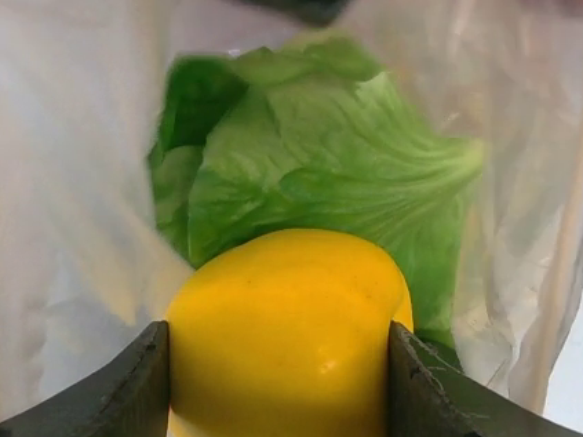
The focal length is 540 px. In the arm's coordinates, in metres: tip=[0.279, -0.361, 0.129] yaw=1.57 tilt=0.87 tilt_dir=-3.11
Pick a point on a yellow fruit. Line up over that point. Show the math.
Yellow fruit: pixel (279, 324)
Going straight down, the gripper lands at: (278, 328)
Error right in the picture ≈ 0.001 m
Error up in the picture ≈ 0.004 m
Picture right, in the arm's axes = (cos(yaw), sin(yaw)) = (cos(1.57), sin(1.57)) = (0.001, 1.000)
Picture up, in the arm's axes = (-sin(yaw), cos(yaw)) = (-1.000, 0.001)
Move = error right × picture right + error up × picture up = 0.001 × (0.001, 1.000) + 0.004 × (-1.000, 0.001) = (-0.004, 0.001) m
Target = tip + move = (0.279, -0.361) + (-0.004, 0.001) = (0.275, -0.360) m
Length of the move = √((-0.004)² + 0.001²) = 0.004 m
Lined up to begin with (within 0.02 m)? 0.004 < 0.02, so yes
